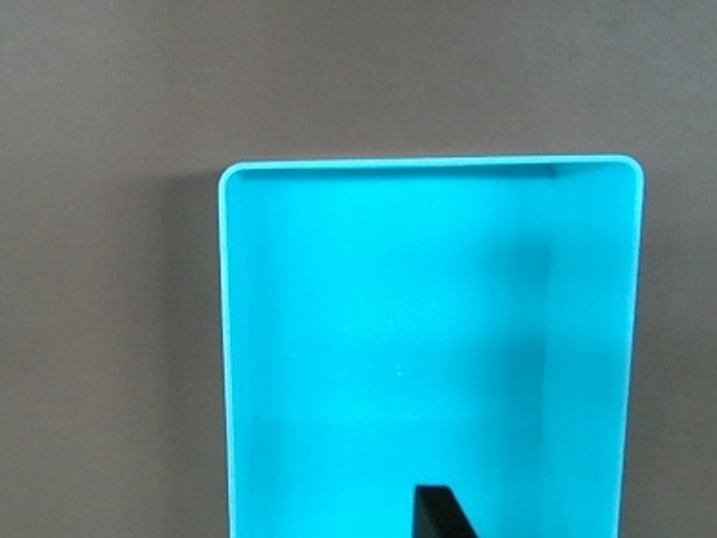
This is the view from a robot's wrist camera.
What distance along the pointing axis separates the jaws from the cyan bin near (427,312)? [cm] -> Approximately 35.6 cm
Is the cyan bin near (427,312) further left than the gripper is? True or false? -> False
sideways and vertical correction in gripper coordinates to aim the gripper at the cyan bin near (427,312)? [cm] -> Right by 13.8 cm, down by 3.7 cm
